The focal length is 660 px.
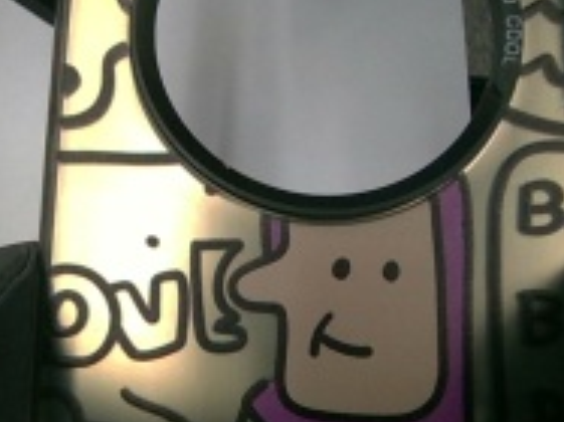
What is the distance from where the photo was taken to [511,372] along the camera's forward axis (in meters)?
0.083

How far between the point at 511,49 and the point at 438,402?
48 millimetres

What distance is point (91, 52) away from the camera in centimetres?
8.8

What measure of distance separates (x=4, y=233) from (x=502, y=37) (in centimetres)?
15.2

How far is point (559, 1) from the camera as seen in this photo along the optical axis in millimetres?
93

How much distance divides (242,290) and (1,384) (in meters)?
0.031

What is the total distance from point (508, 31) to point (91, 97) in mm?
57

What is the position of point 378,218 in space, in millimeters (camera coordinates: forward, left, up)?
(85, -12, -1)

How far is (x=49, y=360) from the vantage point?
82 mm

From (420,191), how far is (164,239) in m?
0.034

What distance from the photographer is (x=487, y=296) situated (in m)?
0.085

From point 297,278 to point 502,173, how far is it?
3.0cm

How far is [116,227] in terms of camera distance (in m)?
0.084

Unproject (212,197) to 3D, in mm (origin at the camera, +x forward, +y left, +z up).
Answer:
(85, 9, 2)

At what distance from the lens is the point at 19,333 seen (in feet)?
0.254

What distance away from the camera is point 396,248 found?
85mm

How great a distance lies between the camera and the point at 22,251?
3.29 inches

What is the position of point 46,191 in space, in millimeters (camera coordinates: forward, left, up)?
(86, 31, 3)
